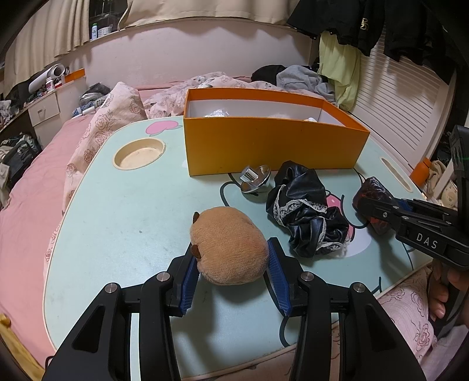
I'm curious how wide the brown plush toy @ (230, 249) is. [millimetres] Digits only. 44
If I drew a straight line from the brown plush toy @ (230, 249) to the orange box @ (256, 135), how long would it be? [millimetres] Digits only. 119
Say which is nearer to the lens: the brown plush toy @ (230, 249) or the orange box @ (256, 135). brown plush toy
